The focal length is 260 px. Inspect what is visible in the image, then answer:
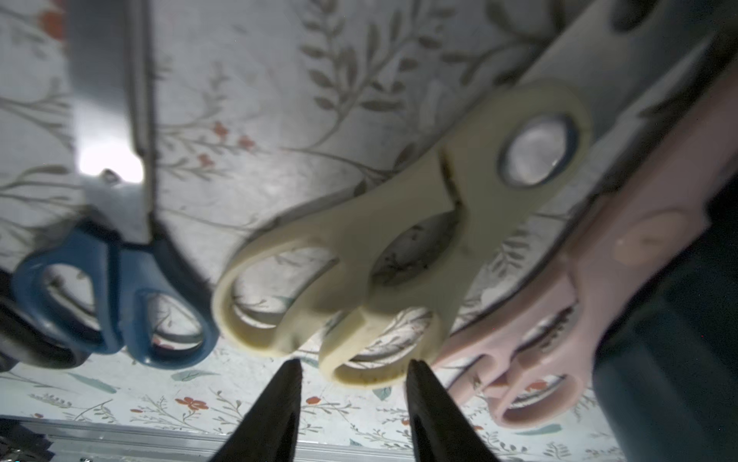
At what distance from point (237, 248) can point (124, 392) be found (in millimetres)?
161

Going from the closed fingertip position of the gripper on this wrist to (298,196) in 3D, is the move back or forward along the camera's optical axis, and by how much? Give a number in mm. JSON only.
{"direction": "back", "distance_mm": 20}

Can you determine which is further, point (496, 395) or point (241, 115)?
point (496, 395)

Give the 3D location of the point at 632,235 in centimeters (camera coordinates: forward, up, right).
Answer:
(7.1, -0.2, 7.6)

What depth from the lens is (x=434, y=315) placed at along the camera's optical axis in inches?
3.56

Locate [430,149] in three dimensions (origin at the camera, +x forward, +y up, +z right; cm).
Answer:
(6.5, 1.8, 1.8)

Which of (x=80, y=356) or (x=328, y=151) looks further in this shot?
(x=80, y=356)

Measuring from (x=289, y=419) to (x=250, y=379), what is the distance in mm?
93

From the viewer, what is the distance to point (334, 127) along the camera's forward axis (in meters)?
0.064

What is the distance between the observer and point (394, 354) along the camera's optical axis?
0.121 meters

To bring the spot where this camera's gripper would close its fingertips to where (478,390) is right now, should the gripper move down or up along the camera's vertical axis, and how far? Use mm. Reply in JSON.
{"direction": "down", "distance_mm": 23}

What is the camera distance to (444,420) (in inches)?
2.61

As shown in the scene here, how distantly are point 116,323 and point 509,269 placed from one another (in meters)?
0.147

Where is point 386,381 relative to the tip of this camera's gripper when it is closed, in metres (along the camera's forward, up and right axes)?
(0.025, -0.016, 0.013)

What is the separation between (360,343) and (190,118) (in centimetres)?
8.5

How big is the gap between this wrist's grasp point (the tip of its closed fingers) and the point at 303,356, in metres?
0.043

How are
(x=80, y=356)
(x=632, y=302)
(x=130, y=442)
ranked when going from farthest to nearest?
(x=130, y=442), (x=80, y=356), (x=632, y=302)

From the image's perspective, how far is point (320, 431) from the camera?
0.183m

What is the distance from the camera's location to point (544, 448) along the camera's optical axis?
0.177 meters

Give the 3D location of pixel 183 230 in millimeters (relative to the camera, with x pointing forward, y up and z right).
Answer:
(85, -1, -57)

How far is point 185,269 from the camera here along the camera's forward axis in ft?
0.310

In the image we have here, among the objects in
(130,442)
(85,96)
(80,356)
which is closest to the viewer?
(85,96)

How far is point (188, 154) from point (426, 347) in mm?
103

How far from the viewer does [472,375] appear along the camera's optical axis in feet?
0.405

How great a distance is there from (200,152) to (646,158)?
0.372ft

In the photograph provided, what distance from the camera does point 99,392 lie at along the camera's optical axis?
6.57 inches

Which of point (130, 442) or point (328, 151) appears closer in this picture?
point (328, 151)
